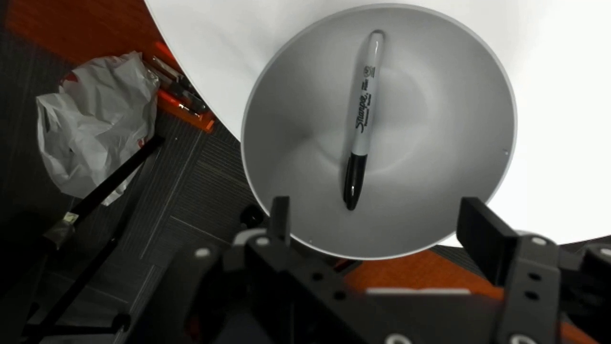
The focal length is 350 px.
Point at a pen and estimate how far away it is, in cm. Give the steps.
Pixel: (357, 161)
Endpoints: (349, 209), (379, 31)
Apparent size = √((379 − 349)² + (209 − 31)²) = 181 px
Physical size ≈ 13.1 cm
Depth = focal length × physical size / apparent size = 350 × 13.1 / 181 = 25.3 cm
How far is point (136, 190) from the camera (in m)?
1.198
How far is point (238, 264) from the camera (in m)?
0.114
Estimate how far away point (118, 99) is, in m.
0.865
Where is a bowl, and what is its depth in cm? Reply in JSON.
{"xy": [444, 117], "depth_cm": 25.8}
